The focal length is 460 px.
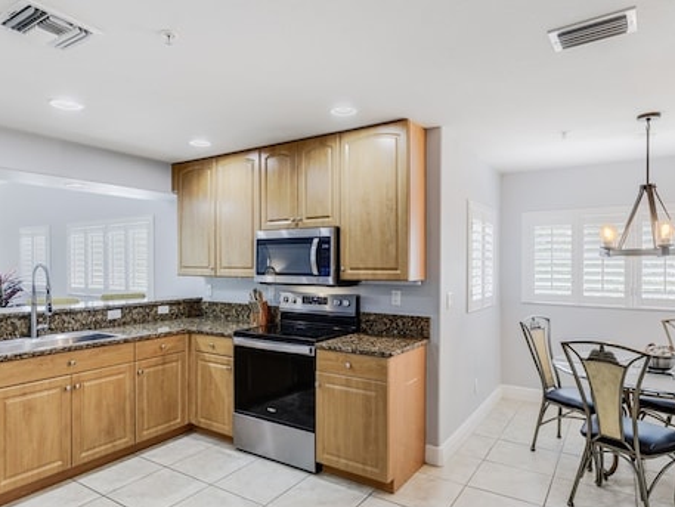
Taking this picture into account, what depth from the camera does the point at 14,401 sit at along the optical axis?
2668mm

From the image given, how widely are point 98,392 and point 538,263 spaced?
13.8 feet

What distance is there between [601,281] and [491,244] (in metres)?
1.09

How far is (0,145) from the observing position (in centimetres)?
324

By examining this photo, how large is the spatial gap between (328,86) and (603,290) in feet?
11.4

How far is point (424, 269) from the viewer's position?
336 centimetres

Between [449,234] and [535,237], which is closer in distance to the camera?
[449,234]

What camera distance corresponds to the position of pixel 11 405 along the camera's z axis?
266 centimetres

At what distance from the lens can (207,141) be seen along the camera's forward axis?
12.2ft

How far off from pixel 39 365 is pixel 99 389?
0.48 meters

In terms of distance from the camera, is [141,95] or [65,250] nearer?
[141,95]

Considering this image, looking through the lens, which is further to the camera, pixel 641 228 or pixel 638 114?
pixel 641 228

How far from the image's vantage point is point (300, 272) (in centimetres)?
357

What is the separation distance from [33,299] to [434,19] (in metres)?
3.28

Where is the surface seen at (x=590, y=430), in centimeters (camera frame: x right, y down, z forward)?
(154, 108, 280)

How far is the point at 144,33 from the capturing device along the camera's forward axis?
6.52 feet

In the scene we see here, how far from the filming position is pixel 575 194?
4639mm

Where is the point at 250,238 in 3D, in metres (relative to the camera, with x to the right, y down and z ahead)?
(-0.76, -0.13, 3.97)

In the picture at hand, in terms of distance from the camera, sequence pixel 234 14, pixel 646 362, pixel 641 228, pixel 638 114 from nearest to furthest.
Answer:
1. pixel 234 14
2. pixel 646 362
3. pixel 638 114
4. pixel 641 228

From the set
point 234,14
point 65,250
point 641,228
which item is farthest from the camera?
point 65,250

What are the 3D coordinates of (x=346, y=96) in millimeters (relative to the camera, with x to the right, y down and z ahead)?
(51, -935, 2771)

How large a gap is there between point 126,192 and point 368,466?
3245mm

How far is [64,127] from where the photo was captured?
331 centimetres
